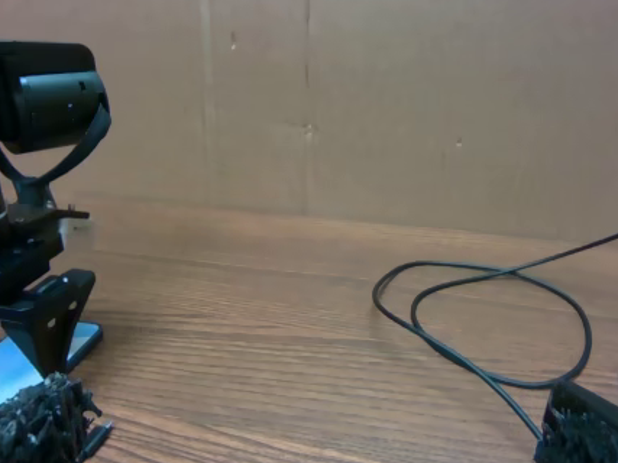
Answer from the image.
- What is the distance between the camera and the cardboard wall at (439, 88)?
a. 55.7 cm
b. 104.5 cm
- a. 55.7 cm
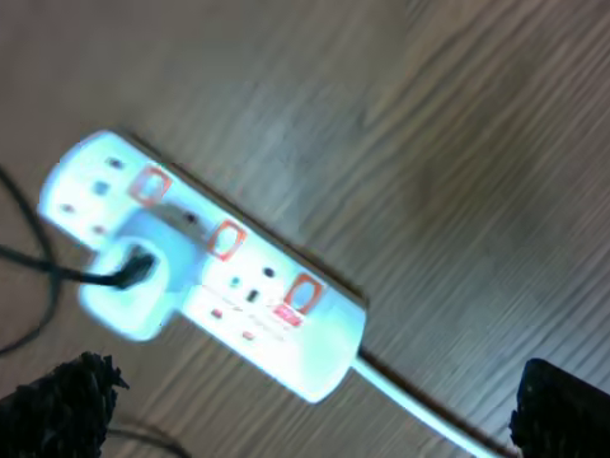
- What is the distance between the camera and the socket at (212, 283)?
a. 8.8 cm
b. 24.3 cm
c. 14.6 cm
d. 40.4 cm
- b. 24.3 cm
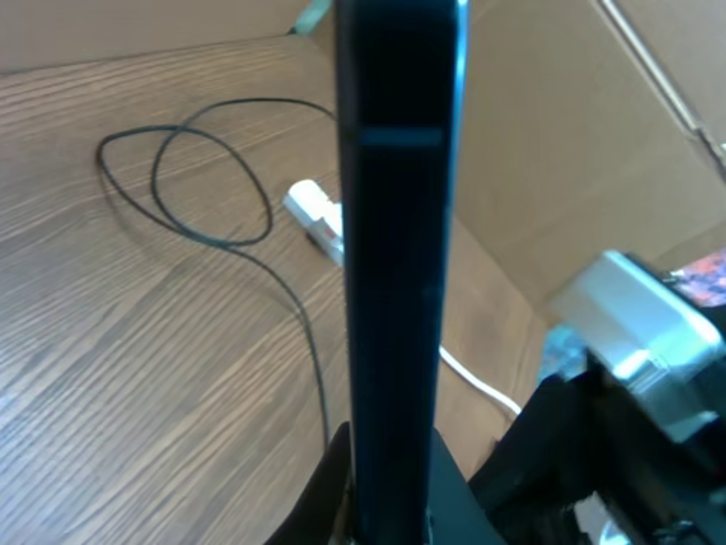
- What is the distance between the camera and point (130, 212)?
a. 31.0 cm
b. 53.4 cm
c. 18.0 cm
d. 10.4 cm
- b. 53.4 cm
